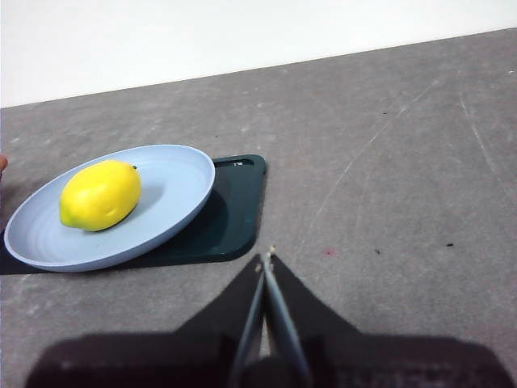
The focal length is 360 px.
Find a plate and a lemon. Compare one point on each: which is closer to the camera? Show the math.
Plate: pixel (178, 190), depth: about 37.8 cm
Lemon: pixel (101, 195), depth: about 32.1 cm
Compare the depths: 32.1 < 37.8
Closer: lemon
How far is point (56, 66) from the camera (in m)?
0.73
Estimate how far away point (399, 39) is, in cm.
67.4
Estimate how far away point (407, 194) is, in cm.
32.8
